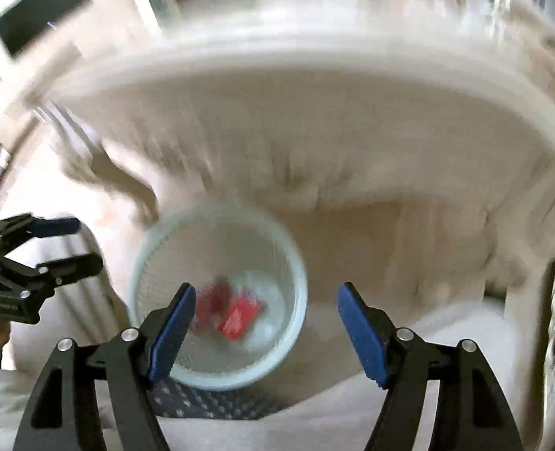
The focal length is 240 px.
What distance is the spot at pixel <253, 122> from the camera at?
14.9 centimetres

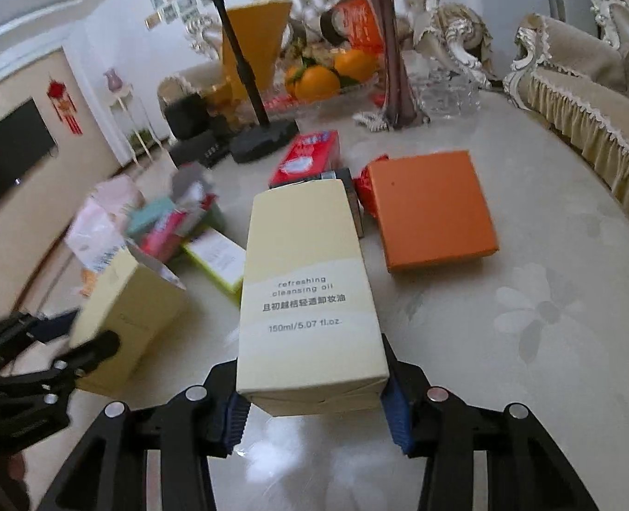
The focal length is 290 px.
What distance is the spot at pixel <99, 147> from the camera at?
246.7 centimetres

